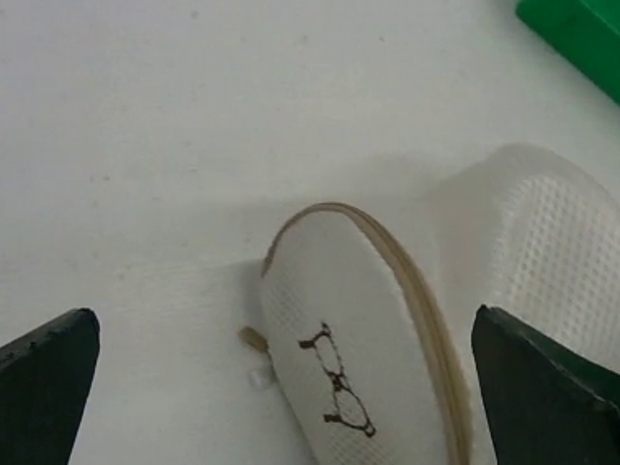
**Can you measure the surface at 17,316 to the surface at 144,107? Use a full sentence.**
Taking depth into account, the surface at 17,316 and the surface at 144,107 are 14.0 cm apart.

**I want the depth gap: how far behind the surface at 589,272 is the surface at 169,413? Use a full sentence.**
From the viewpoint, the surface at 169,413 is farther than the surface at 589,272 by approximately 6.9 cm.

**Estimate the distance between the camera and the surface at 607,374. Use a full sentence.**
From the lens, the surface at 607,374 is about 10.2 cm away.

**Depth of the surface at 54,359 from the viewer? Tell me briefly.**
The camera depth at the surface at 54,359 is 12.2 cm.

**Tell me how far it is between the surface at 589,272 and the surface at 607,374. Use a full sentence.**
The segment joining the surface at 589,272 and the surface at 607,374 has a length of 19.4 cm.

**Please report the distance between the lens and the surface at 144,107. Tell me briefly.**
The camera depth at the surface at 144,107 is 38.8 cm.

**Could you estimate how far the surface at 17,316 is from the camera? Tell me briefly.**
The depth of the surface at 17,316 is 33.9 cm.

